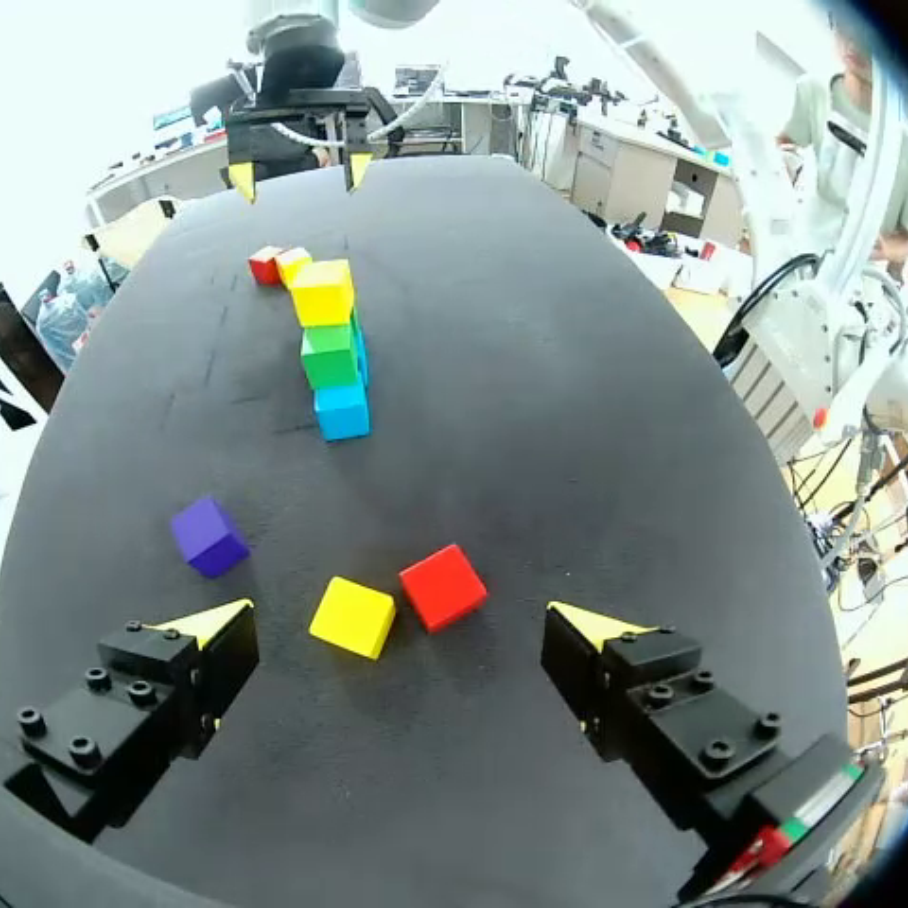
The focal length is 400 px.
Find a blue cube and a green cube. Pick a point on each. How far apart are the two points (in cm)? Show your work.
Blue cube: at (339, 407), depth ≈ 23.7 cm
Green cube: at (328, 349), depth ≈ 22.0 cm
Offset across the image ≈ 3.3 cm
Depth offset = 23.7 - 22.0 = 1.7 cm
Straight-line distance = sqrt(offset across the image^2 + depth offset^2) = sqrt(3.3^2 + 1.7^2) = 3.7 cm
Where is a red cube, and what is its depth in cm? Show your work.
Pixel: (441, 585)
Edges: (412, 605), (473, 570)
Size in the image = sqrt((473 - 412)^2 + (605 - 570)^2) = 70 px
True size ≈ 3.2 cm
Depth = focal length * true size / size in the image = 400 * 3.2 / 70 = 18.3 cm
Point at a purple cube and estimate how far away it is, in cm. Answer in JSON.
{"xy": [210, 540], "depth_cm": 19.5}
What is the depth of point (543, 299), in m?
0.333
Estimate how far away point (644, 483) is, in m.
0.227
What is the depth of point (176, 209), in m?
1.155
